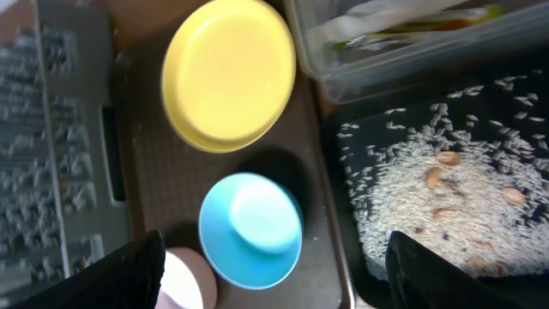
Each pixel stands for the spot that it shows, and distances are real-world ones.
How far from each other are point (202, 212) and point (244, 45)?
20.5 centimetres

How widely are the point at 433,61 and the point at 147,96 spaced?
0.363 m

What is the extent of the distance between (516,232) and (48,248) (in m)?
0.652

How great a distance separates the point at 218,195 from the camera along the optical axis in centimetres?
31.6

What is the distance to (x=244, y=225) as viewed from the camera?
1.107 feet

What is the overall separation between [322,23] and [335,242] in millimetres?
223

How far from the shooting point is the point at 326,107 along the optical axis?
30.0cm

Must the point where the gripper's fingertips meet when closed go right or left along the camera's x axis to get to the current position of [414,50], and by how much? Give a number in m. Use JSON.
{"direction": "right", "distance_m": 0.107}

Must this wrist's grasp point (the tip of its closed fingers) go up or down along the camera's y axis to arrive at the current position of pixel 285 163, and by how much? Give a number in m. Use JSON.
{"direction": "up", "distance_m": 0.023}

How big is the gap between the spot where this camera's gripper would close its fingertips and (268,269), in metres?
0.232

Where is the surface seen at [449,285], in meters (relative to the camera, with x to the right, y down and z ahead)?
(0.039, 0.029, 0.061)

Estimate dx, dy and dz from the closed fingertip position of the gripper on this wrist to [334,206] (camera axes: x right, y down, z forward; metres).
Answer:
(0.064, 0.019, 0.189)

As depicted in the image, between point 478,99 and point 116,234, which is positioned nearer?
point 478,99

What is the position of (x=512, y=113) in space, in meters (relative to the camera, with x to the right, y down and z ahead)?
(0.206, -0.034, 0.237)

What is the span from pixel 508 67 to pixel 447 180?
0.108m

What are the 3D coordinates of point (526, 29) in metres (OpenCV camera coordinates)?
(0.189, -0.092, 0.206)

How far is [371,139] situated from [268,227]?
0.151 meters

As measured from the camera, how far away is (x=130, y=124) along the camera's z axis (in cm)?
42.0

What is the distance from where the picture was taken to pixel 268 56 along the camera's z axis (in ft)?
1.068

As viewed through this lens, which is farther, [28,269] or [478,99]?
[28,269]

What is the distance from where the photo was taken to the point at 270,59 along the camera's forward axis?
0.324 meters

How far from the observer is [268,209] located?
323 millimetres

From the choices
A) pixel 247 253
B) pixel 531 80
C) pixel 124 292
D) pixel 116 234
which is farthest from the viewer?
pixel 116 234

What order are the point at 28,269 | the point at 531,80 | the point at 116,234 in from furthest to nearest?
the point at 28,269 > the point at 116,234 > the point at 531,80

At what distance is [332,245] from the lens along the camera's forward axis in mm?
299

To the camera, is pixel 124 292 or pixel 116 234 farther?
pixel 116 234

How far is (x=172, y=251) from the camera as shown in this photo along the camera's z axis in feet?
1.143
